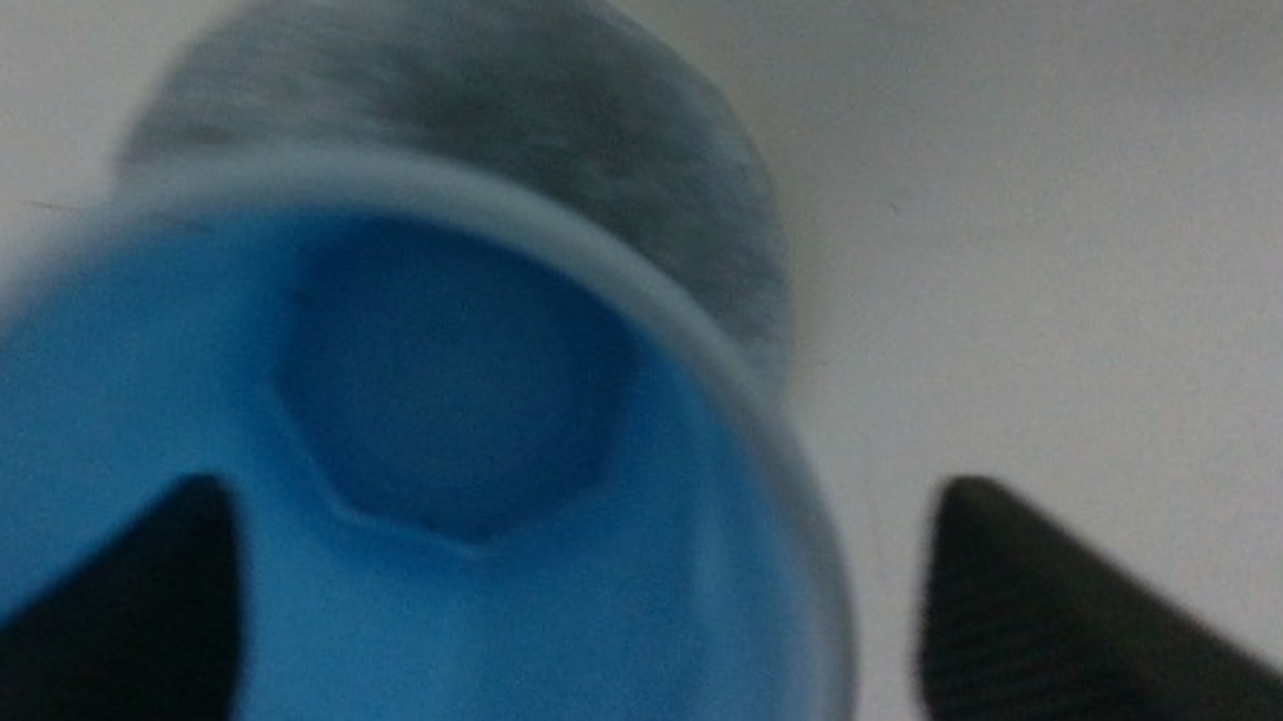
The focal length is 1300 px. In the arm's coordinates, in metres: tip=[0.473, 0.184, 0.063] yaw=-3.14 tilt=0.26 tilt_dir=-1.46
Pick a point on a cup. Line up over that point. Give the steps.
Cup: pixel (448, 410)
Going straight down, the gripper lands at: (560, 461)
Gap right in the image ≈ -0.014 m
Gap up in the image ≈ 0.007 m
Image right, in the arm's axes = (cos(yaw), sin(yaw)) = (cos(-3.14), sin(-3.14)) = (-1.000, -0.002)
Image up, in the arm's axes = (-sin(yaw), cos(yaw)) = (0.002, -1.000)
Move = gap right · image right + gap up · image up = -0.014 · (-1.000, -0.002) + 0.007 · (0.002, -1.000) = (0.014, -0.007) m
Goal = tip + move = (0.473, 0.184) + (0.014, -0.007) = (0.487, 0.177) m
Distance to move = √(0.014² + (-0.007)²) = 0.016 m
Lined up already (within 0.02 m)? 0.016 < 0.02, so yes
